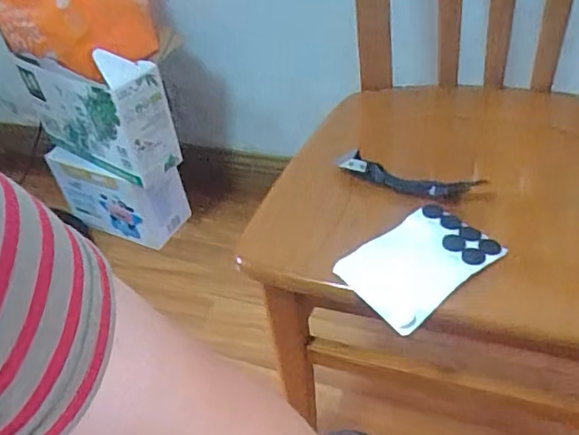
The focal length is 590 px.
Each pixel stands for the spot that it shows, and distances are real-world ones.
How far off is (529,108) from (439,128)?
113mm

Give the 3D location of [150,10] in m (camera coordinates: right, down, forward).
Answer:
(-0.284, -0.422, 1.199)

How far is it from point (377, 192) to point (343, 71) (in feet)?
1.470

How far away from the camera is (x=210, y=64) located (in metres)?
1.499

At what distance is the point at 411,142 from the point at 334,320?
0.952ft

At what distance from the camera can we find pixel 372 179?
694mm

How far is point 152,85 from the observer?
1.132 m

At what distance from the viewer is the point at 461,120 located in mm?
794

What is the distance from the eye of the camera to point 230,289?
121.9cm

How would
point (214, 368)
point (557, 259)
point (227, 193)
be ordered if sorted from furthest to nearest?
point (227, 193) > point (557, 259) > point (214, 368)

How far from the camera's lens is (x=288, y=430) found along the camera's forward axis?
334 millimetres

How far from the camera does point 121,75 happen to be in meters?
1.053

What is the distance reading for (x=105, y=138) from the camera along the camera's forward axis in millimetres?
1149

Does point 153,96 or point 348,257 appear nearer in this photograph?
point 348,257

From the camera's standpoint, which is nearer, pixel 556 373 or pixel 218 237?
pixel 556 373

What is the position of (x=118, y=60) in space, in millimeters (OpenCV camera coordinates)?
(-301, -276, 1033)

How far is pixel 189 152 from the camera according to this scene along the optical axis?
1482mm

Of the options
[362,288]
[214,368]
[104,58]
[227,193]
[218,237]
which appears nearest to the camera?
[214,368]

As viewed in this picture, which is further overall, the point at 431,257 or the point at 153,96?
the point at 153,96

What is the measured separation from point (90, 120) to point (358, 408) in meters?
0.733

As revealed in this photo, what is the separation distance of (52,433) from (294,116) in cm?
108.9

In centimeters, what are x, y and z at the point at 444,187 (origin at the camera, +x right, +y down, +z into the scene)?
(16.5, -3.2, 64.2)

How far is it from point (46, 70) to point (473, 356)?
920 millimetres
